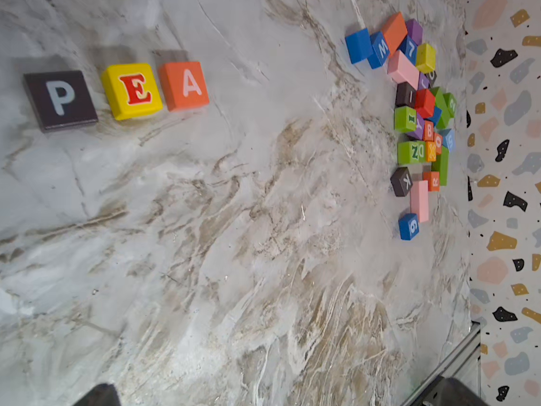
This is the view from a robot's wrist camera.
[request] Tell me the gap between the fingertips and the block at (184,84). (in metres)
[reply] 0.213 metres
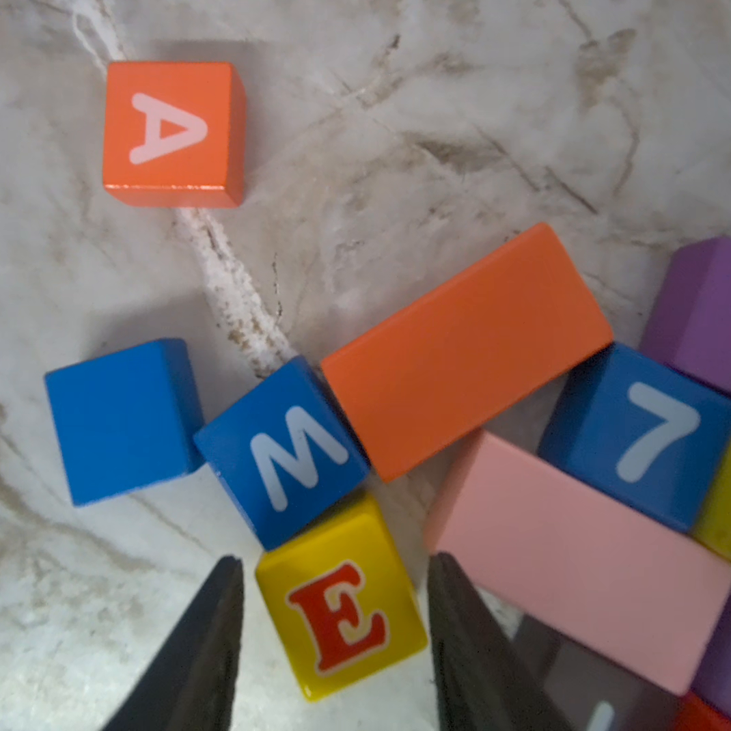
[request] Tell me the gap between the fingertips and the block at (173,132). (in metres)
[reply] 0.100 metres
